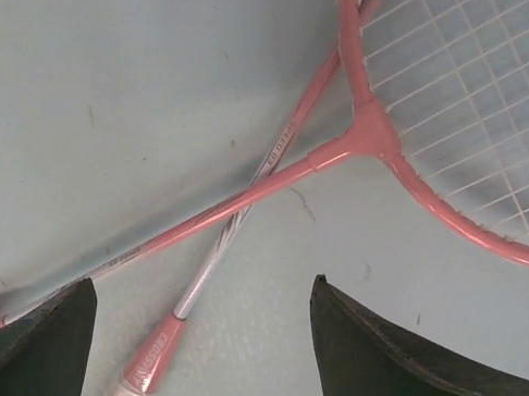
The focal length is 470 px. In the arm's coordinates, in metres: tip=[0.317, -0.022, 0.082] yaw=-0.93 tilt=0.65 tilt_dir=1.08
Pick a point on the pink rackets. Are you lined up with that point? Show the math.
Pink rackets: at (370, 140)
Where the gripper would land if lowered straight down: (250, 230)
Gap right in the picture ≈ 0.047 m
Gap up in the picture ≈ 0.043 m
Picture right, in the arm's axes = (cos(yaw), sin(yaw)) = (cos(-0.93), sin(-0.93)) = (0.598, -0.802)
Picture up, in the arm's axes = (-sin(yaw), cos(yaw)) = (0.802, 0.598)
Move = gap right × picture right + gap up × picture up = 0.047 × (0.598, -0.802) + 0.043 × (0.802, 0.598) = (0.063, -0.012) m
Goal = tip + move = (0.317, -0.022) + (0.063, -0.012) = (0.380, -0.034) m
Length of the move = √(0.063² + (-0.012)²) = 0.064 m
Lined up (within 0.02 m)? 0.064 ≥ 0.02, so no
